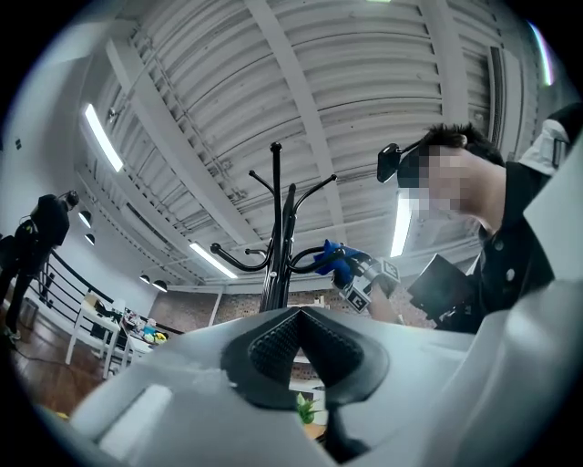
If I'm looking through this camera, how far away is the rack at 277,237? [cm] 28.4 cm
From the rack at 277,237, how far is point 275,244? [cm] 1.6 cm
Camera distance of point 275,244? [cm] 28.5 cm
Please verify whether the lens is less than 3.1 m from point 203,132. yep
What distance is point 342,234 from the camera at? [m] 2.146 m
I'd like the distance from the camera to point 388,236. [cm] 242.8 cm
